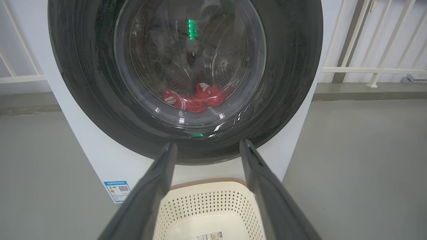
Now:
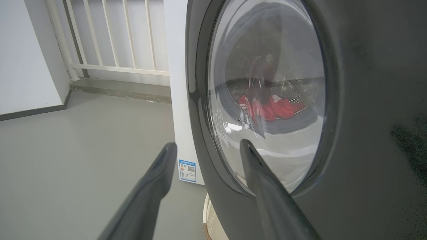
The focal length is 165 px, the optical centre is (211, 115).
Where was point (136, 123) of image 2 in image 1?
[52, 145]
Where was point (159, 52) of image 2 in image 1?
hidden
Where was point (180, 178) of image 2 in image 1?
[114, 202]
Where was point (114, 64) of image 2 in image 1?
[8, 74]
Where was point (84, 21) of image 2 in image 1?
out of view
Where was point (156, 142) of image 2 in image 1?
[81, 163]
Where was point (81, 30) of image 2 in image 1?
out of view
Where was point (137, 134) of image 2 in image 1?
[54, 158]
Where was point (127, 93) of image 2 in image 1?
[36, 108]
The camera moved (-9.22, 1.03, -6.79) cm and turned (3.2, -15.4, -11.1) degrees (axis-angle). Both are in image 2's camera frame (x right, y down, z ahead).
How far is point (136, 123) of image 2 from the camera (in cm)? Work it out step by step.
Match in image 1: (52, 145)
Lens distortion: too large to triangulate
Depth ≈ 97.8 cm
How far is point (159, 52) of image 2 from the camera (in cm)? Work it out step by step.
Match in image 1: hidden, so can't triangulate
Depth ≈ 112.1 cm
